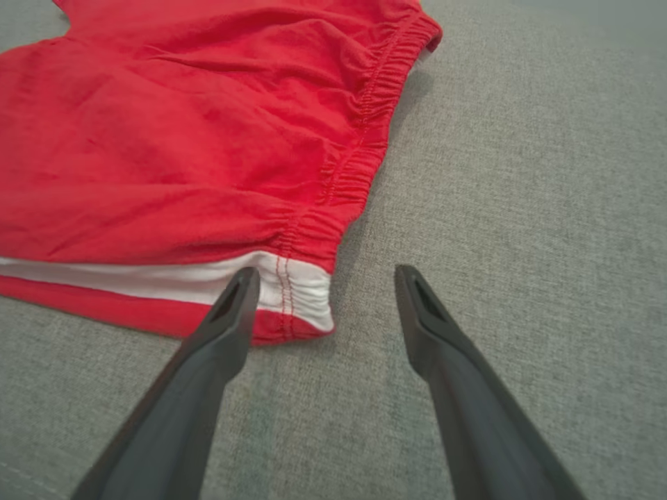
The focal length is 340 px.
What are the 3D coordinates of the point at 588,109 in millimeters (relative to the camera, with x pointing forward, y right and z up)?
(195, 143, 79)

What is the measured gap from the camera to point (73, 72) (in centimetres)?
17.0

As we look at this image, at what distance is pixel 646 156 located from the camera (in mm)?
175

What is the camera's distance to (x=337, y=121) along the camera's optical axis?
160 mm

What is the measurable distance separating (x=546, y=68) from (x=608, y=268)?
0.481 ft

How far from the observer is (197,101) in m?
0.16

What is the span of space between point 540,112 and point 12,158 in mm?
269

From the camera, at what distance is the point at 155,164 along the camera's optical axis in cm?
14.1

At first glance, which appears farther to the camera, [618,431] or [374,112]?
[374,112]

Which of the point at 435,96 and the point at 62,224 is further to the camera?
the point at 435,96

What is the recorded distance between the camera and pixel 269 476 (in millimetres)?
105

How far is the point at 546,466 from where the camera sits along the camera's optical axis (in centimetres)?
5.6

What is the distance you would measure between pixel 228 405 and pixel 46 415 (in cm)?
6.6

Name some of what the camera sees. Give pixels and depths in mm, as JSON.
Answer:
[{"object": "garment", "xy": [113, 153], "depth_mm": 149}]

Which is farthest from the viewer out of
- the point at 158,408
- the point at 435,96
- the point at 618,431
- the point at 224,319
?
the point at 435,96

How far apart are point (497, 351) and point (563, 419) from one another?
29mm

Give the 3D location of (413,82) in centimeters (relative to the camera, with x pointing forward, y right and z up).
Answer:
(19.8, 4.6, 9.7)

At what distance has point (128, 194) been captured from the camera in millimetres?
120
